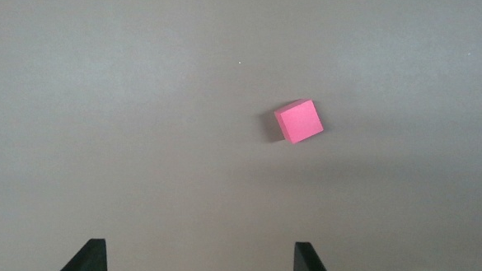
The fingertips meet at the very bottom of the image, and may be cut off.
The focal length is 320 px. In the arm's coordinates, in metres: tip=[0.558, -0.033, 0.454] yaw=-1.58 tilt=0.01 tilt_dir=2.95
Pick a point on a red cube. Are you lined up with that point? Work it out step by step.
Red cube: at (298, 120)
Spot straight below the gripper: (216, 147)
Offset right in the image: about 0.146 m
Offset up in the image: about 0.052 m
Image right, in the arm's axes = (cos(yaw), sin(yaw)) = (cos(-1.58), sin(-1.58)) = (-0.009, -1.000)
Image up, in the arm's axes = (-sin(yaw), cos(yaw)) = (1.000, -0.009)
Move = offset right * image right + offset up * image up = 0.146 * (-0.009, -1.000) + 0.052 * (1.000, -0.009) = (0.051, -0.146) m
Target = tip + move = (0.558, -0.033) + (0.051, -0.146) = (0.609, -0.179) m
Length of the move = sqrt(0.051^2 + (-0.146)^2) = 0.155 m
Lined up (within 0.02 m)? 0.155 >= 0.02, so no
